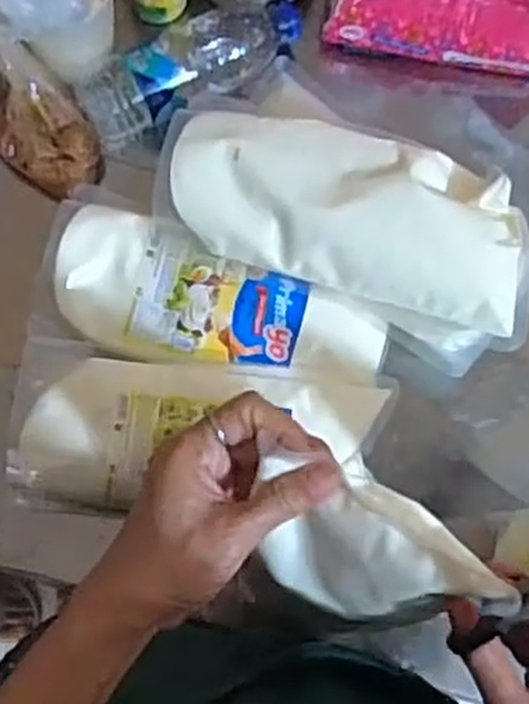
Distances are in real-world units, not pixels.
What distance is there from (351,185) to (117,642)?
13.45 inches

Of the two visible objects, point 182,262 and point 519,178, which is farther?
point 519,178

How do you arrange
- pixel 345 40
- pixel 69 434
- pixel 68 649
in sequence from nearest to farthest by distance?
1. pixel 68 649
2. pixel 69 434
3. pixel 345 40

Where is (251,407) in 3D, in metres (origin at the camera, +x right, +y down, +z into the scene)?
(-0.006, 0.026, 0.398)

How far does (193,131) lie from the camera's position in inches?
23.48

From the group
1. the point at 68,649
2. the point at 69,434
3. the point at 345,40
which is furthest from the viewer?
the point at 345,40

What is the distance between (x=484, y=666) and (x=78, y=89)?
1.629 feet

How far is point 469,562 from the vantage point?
1.247 ft

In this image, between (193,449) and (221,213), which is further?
(221,213)

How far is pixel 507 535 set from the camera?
1.946 feet

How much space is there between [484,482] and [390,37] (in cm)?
35.1

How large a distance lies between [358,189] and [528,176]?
0.624ft

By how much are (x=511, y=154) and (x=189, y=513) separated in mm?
456

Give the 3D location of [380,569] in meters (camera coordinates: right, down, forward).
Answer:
(0.055, 0.103, 0.404)

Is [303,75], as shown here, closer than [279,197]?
No

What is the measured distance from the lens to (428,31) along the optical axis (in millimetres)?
689

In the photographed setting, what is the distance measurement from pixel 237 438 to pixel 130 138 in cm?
36.9

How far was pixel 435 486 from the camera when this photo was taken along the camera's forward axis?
0.665 metres

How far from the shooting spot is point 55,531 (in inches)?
25.78

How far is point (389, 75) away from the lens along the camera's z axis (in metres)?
0.771

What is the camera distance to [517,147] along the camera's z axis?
70.4 centimetres

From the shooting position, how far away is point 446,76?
0.738 meters

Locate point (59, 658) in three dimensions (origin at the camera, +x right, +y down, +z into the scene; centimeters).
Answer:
(-8.8, 13.2, 36.6)
